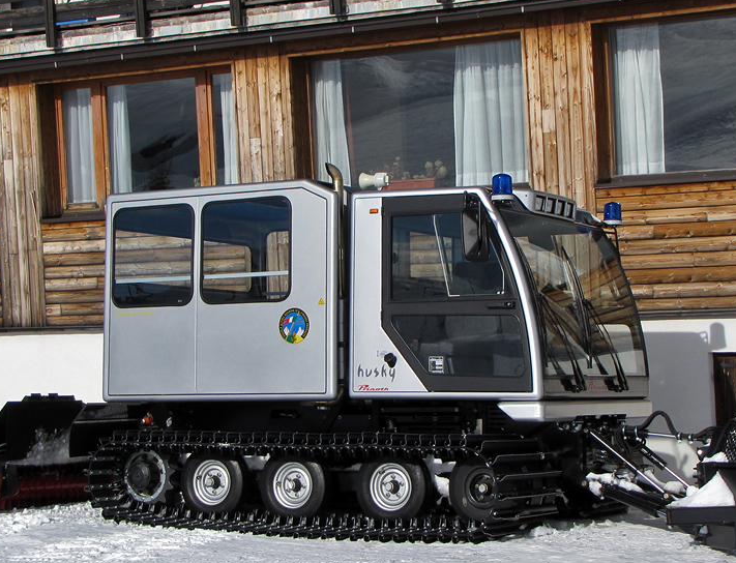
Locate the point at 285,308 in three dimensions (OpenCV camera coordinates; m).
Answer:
(-0.68, 0.22, 8.42)

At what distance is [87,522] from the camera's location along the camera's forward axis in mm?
9275

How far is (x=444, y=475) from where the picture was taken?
8263 millimetres

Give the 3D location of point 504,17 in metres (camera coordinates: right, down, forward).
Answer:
(1.52, -2.94, 11.39)

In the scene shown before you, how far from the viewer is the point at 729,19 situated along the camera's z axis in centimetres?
1072

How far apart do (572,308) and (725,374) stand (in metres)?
3.17

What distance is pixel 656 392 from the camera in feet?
34.8

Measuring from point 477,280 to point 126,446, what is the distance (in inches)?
143

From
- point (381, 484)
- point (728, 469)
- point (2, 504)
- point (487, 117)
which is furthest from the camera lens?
point (487, 117)

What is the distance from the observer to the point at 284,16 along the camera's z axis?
12118 millimetres

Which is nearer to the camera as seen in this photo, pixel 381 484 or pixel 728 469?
pixel 728 469

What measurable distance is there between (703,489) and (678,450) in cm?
368

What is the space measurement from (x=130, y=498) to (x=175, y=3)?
6.27 metres

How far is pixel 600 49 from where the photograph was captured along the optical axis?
11.2m

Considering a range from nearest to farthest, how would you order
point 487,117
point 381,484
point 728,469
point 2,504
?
point 728,469 → point 381,484 → point 2,504 → point 487,117

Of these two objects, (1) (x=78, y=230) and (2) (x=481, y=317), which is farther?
(1) (x=78, y=230)

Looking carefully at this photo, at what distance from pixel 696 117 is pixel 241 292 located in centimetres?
542

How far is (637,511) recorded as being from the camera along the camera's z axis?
904 cm

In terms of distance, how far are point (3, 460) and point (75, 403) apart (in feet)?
2.67

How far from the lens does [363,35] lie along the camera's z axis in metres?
11.9

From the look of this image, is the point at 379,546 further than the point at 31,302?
No

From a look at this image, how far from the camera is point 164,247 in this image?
8.97 metres

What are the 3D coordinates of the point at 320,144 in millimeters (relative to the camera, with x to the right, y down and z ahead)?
(-578, -1669, 12525)
